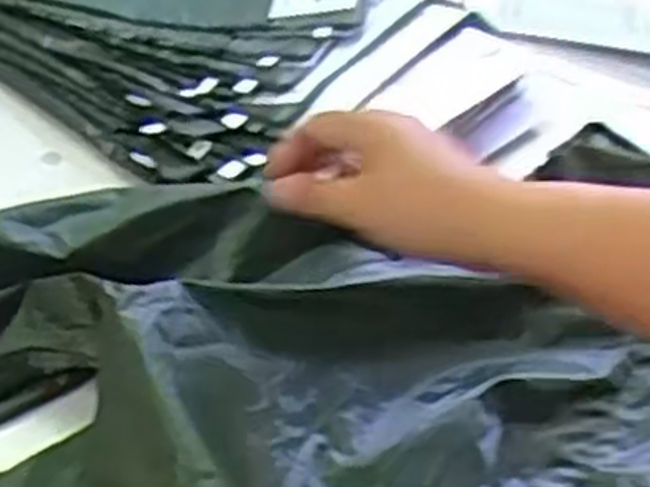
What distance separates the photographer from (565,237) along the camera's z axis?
47.0 cm

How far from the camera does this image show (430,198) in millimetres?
495

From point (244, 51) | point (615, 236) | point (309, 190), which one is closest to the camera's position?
point (615, 236)

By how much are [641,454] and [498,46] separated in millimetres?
386

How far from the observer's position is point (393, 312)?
60.7 centimetres

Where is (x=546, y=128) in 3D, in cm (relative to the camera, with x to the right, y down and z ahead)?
(17.8, -9.2, 89.1)

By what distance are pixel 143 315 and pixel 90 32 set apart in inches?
13.60

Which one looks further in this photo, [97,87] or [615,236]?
[97,87]

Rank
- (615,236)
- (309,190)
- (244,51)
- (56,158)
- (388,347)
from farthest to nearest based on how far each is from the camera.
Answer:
(244,51) > (56,158) > (388,347) > (309,190) > (615,236)

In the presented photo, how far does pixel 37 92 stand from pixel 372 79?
256 millimetres

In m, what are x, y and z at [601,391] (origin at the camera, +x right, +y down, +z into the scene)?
(0.160, 0.088, 0.628)

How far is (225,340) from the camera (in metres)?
0.538

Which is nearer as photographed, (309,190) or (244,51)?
(309,190)

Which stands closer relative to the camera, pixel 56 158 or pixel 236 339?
pixel 236 339

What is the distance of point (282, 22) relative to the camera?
31.64 inches

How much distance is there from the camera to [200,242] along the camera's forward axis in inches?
23.79

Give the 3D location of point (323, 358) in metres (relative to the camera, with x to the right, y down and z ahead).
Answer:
(-0.001, 0.065, 0.579)

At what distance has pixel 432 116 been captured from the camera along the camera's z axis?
0.868 meters

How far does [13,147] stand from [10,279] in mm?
190

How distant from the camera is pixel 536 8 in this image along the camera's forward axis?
42.93 inches

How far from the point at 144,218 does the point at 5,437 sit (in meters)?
0.147

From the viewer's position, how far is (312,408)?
0.549 metres

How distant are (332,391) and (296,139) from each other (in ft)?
0.453
